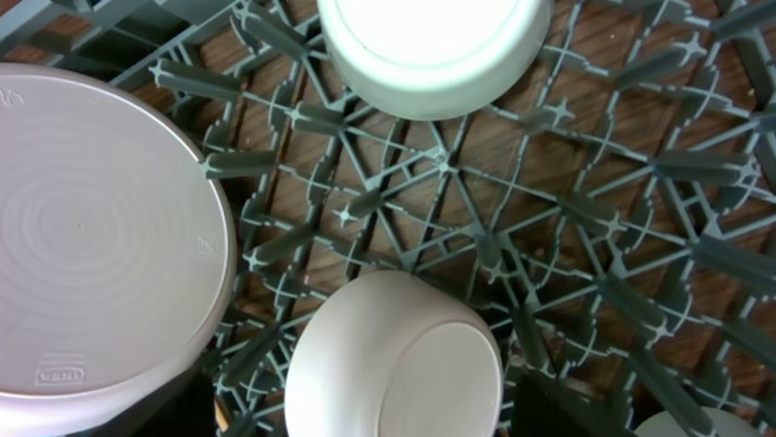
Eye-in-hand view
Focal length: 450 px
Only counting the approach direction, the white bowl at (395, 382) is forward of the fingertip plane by 7.6 centimetres.
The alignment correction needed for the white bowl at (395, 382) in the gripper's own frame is 1.4 centimetres right and 6.9 centimetres down.
